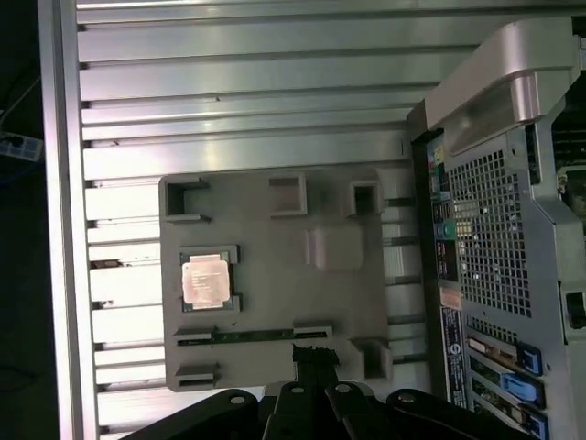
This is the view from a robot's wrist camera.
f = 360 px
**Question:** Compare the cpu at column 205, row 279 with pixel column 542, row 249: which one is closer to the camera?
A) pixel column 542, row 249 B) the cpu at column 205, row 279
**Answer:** A) pixel column 542, row 249

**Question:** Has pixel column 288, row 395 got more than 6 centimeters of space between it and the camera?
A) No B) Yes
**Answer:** B) Yes

